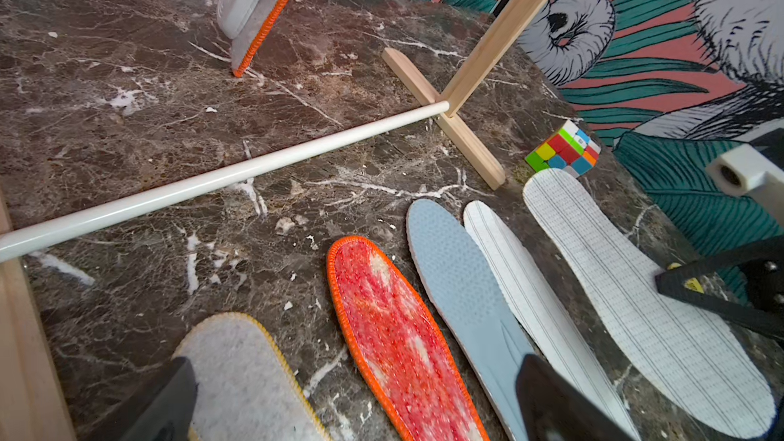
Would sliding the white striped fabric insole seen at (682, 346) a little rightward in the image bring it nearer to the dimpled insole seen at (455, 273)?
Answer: no
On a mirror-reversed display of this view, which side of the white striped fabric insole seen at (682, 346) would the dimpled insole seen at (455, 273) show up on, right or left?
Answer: right
